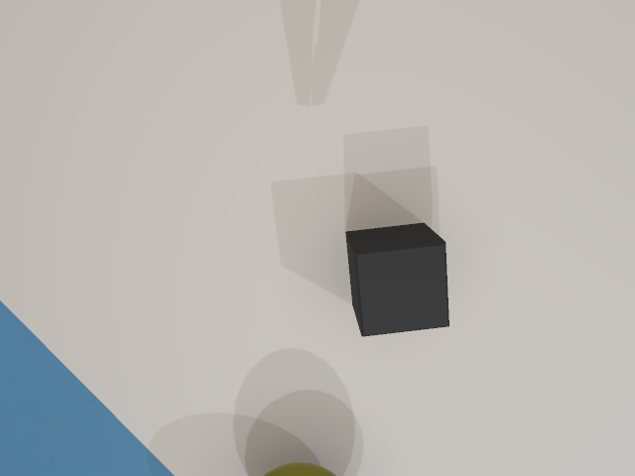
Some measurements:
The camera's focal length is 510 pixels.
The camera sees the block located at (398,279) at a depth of 8.0 in.
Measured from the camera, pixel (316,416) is 10.2 in away.
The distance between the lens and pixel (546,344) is 10.0 in.
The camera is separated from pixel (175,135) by 8.7 in.
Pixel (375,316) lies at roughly 8.2 in from the camera.
